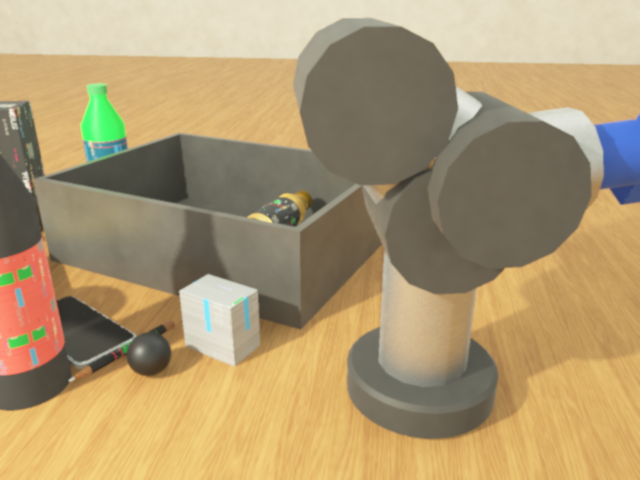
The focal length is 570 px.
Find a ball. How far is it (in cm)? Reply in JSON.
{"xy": [148, 354], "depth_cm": 54.1}
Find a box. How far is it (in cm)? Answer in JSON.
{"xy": [220, 319], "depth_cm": 56.3}
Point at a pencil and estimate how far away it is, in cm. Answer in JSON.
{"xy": [118, 353], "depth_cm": 58.5}
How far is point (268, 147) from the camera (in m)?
0.917
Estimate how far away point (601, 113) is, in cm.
176.1
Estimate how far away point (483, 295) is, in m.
0.713
